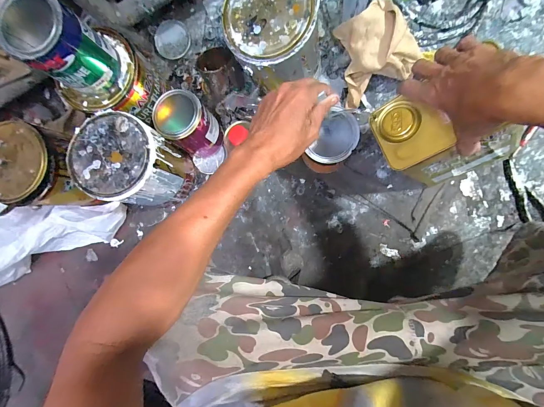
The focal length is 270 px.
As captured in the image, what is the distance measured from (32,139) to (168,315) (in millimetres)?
497

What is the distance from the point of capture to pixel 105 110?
0.504 m

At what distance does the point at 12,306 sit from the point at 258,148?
3.189 ft

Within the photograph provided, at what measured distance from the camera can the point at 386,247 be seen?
0.623 metres

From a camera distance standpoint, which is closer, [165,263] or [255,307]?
[165,263]

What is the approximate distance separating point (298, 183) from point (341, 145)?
0.443ft

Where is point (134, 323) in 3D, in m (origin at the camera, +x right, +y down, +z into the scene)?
(-0.123, 0.107, 0.239)

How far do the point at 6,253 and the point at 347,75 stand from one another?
0.822 metres

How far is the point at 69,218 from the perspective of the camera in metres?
0.663

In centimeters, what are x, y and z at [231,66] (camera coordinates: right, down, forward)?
(-8.4, -28.8, 56.3)

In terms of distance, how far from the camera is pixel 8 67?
0.588 meters

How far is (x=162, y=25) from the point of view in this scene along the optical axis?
70.0 cm

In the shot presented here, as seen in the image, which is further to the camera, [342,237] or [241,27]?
[342,237]

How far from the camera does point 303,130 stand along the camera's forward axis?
0.309 metres

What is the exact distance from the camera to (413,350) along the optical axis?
28.7cm

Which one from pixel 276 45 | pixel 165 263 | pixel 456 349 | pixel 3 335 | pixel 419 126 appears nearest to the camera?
pixel 165 263

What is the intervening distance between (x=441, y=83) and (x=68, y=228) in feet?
2.475

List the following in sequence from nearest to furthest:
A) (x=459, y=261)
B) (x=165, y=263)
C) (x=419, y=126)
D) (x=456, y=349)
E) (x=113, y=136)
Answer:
(x=165, y=263)
(x=456, y=349)
(x=419, y=126)
(x=113, y=136)
(x=459, y=261)

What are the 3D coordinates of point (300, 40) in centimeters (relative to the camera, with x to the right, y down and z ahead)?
(4.7, -26.4, 43.4)

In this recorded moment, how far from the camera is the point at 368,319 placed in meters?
0.302

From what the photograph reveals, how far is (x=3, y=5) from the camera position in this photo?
14.71 inches

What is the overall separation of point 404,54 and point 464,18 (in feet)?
0.660

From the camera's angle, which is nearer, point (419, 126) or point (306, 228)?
point (419, 126)
